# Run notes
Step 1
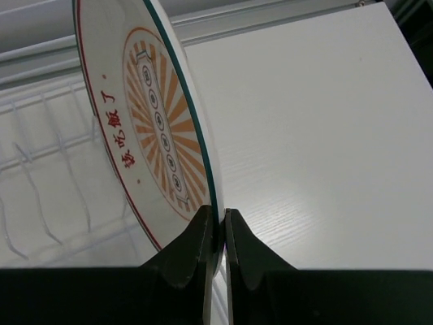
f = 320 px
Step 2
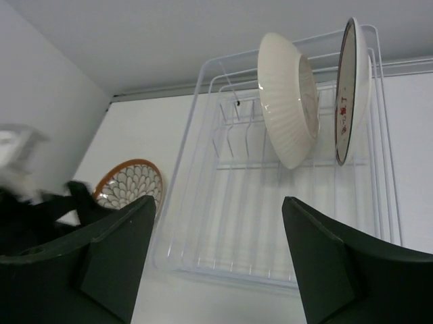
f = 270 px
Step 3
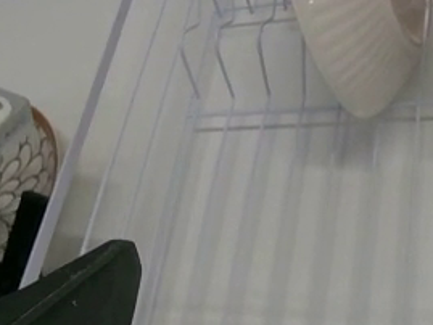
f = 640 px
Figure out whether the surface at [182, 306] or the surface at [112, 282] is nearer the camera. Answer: the surface at [112, 282]
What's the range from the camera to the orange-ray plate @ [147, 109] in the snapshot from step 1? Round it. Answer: ~19 cm
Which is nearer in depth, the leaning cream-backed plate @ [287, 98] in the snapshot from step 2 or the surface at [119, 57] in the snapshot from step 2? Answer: the leaning cream-backed plate @ [287, 98] in the snapshot from step 2
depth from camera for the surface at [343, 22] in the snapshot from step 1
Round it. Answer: ~46 cm
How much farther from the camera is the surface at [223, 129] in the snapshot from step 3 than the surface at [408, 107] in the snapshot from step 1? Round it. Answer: 10 cm
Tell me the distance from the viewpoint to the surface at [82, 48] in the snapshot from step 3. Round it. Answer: ~66 cm
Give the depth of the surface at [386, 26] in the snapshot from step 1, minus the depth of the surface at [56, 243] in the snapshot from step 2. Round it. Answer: 38 cm
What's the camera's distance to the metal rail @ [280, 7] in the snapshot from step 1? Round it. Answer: ~45 cm
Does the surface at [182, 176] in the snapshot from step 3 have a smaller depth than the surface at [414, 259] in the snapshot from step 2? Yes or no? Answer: no
